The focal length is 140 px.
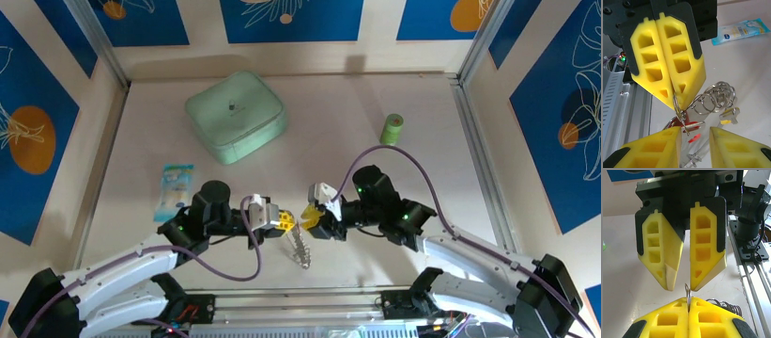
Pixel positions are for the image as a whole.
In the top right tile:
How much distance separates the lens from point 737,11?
1.726ft

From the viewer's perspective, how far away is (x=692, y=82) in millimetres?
90

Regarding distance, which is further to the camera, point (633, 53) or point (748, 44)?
point (748, 44)

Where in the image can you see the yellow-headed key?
(727, 118)

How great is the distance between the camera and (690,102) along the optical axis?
10.0 centimetres

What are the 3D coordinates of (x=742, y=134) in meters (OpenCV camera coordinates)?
(0.103, 0.094, 0.248)

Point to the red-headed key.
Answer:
(675, 123)

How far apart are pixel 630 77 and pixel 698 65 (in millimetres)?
327

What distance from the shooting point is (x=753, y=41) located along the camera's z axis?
403 mm

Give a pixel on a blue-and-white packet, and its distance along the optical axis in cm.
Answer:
(741, 29), 41.7 cm

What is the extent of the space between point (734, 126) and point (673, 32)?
22.5 cm

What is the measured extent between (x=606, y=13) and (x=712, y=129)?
113mm

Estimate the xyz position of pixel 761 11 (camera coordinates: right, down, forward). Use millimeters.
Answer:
(284, -277, 504)

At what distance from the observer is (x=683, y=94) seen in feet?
0.30

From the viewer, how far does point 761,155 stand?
5.7 centimetres

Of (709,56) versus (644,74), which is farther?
(709,56)

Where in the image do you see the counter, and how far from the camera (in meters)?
(764, 105), 0.276 meters

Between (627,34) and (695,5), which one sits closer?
(627,34)

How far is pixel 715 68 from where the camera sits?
1.180ft

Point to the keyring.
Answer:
(717,95)

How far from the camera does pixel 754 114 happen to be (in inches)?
10.53

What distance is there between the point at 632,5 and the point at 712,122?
235mm
